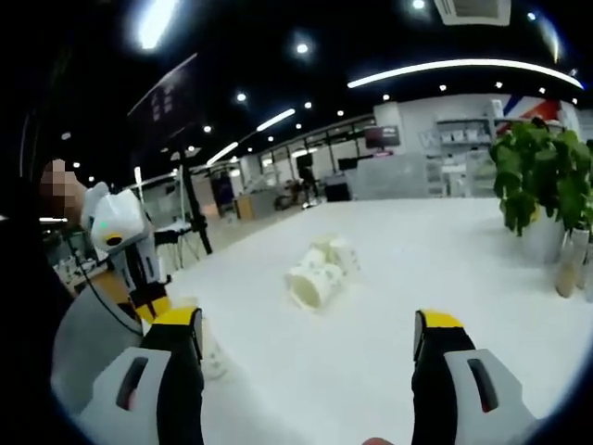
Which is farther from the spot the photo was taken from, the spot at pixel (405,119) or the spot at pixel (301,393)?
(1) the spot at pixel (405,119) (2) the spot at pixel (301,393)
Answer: (1) the spot at pixel (405,119)
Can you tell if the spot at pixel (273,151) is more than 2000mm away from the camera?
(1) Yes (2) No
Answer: (1) Yes
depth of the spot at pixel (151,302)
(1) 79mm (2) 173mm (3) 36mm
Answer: (2) 173mm
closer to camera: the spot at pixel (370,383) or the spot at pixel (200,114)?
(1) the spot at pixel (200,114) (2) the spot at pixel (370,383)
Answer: (2) the spot at pixel (370,383)
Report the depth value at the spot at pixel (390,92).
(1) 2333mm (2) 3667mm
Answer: (2) 3667mm
